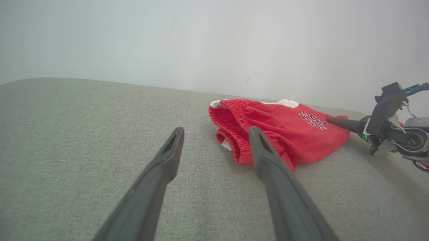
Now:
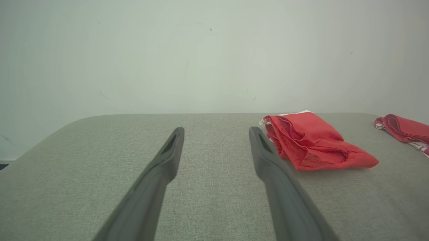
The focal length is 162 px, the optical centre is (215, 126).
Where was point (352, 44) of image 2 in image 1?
[360, 35]
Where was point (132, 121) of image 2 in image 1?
[90, 90]
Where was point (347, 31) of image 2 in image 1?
[358, 19]
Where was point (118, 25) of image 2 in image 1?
out of view
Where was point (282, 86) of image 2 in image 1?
[280, 70]
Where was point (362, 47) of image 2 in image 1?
[368, 40]
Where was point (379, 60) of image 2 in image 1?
[380, 58]
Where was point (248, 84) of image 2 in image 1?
[243, 62]
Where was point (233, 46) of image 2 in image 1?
[233, 10]
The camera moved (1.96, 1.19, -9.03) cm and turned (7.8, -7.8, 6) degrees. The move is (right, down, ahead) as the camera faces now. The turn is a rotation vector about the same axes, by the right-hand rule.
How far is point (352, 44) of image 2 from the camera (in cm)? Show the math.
Match in image 1: (360, 35)
Lens distortion: too large to triangulate
Depth by eye ≈ 61.6 cm
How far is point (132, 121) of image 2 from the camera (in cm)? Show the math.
Match in image 1: (90, 90)
Lens distortion: too large to triangulate
Depth by eye ≈ 44.3 cm
